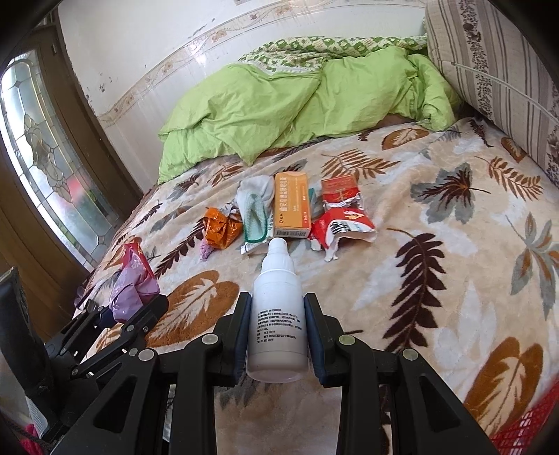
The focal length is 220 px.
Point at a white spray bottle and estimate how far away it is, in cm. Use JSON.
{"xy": [277, 315], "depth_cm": 9.7}
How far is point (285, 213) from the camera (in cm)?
27.5
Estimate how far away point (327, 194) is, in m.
0.29
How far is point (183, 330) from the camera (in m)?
0.23
